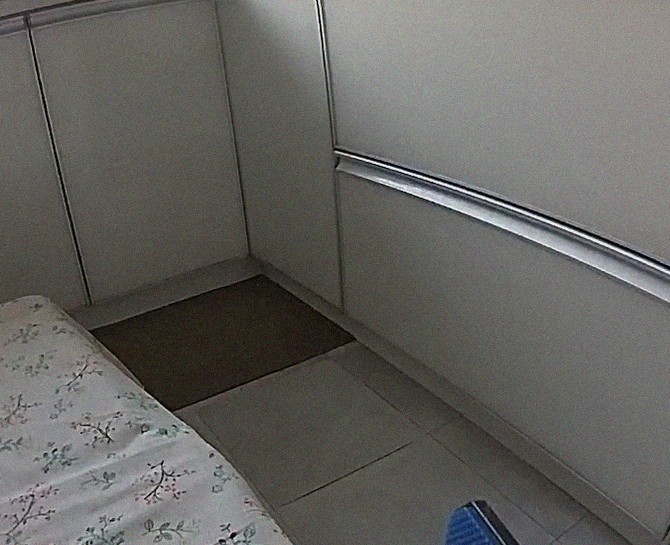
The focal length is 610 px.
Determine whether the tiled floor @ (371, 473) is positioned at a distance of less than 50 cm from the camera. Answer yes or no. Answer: No
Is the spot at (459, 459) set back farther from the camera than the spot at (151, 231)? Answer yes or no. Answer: No
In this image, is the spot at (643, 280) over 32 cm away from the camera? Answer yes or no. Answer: Yes
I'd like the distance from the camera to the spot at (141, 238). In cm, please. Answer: 129.1
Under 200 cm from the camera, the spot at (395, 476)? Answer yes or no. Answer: Yes
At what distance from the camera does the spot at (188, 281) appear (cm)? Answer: 140.3
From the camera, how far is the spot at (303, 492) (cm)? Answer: 86.9
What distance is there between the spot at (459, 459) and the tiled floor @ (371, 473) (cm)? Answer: 14.3
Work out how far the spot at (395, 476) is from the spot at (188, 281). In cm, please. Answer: 72.8
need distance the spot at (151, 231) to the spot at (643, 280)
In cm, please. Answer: 101.3
